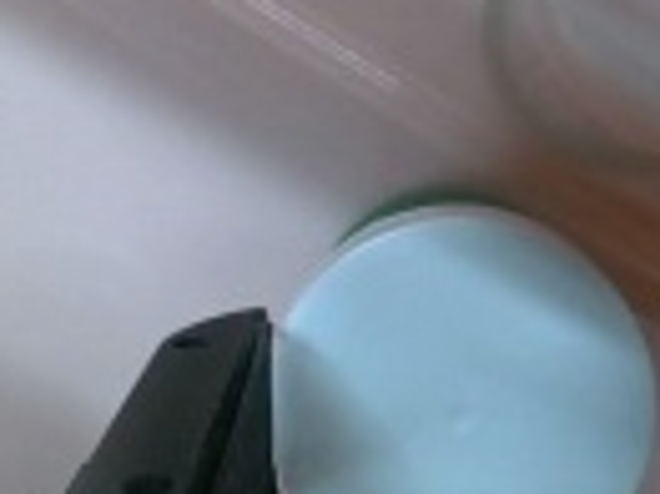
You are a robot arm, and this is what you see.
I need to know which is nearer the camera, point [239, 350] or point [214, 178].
Point [239, 350].
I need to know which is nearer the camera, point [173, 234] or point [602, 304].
Point [602, 304].
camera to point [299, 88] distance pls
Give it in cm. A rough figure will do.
~16 cm.
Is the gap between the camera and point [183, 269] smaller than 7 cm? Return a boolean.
False
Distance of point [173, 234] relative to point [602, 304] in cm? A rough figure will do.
~9 cm.
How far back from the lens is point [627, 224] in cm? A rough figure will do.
~16 cm.
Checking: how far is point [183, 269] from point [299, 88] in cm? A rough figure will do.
~3 cm.
